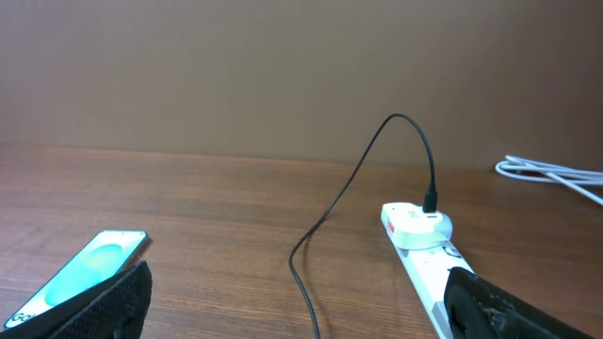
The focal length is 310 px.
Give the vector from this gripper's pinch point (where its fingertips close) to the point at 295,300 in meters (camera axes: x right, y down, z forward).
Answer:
(-0.003, 0.103, 0.223)

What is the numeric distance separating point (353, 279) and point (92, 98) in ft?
2.154

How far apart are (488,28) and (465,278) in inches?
22.46

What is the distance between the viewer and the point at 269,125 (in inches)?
24.88

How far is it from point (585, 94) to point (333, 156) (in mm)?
459

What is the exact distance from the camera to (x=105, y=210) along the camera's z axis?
472 mm

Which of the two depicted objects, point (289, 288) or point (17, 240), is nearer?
point (289, 288)

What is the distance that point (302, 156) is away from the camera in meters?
0.653

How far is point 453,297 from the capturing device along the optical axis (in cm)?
9.1

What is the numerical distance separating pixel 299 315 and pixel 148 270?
0.242 m

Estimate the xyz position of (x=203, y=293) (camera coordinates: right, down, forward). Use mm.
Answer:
(-102, 134, 326)

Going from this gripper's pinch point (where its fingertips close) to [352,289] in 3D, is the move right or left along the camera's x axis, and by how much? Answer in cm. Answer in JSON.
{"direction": "right", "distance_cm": 5.9}

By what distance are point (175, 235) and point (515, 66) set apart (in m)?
0.620

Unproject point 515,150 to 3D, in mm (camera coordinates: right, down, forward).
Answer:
(424, -36, 592)

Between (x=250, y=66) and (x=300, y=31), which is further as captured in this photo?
(x=250, y=66)

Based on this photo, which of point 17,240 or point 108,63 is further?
point 108,63

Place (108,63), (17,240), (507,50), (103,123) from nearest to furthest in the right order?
(17,240) < (507,50) < (108,63) < (103,123)

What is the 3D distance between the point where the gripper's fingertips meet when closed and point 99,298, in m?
0.052

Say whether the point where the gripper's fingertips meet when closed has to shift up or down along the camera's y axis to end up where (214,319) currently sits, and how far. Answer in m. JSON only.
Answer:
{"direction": "down", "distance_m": 0.112}

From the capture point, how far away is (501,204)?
490 mm

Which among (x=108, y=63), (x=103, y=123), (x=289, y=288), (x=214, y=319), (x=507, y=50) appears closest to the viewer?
(x=214, y=319)

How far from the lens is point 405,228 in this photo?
34.5 cm

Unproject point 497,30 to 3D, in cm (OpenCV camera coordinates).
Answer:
(33.5, -23.2, 50.9)

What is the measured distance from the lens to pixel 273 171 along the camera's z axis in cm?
59.7

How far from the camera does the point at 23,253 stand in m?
0.381

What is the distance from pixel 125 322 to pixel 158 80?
24.78 inches

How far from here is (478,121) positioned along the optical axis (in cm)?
57.8
